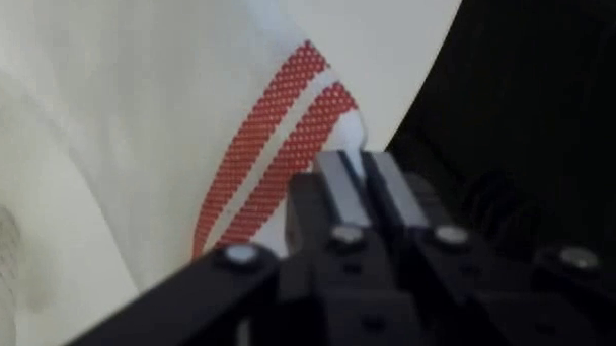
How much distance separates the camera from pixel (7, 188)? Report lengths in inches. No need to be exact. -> 15 in.
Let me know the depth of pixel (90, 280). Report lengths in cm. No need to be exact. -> The camera is 42 cm from pixel (90, 280).
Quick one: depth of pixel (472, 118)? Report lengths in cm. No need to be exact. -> The depth is 89 cm.
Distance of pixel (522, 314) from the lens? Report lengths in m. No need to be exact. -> Estimated at 0.11 m.
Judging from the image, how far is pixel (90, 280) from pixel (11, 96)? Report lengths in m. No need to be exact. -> Just about 0.12 m.
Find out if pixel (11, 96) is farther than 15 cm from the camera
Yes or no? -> yes
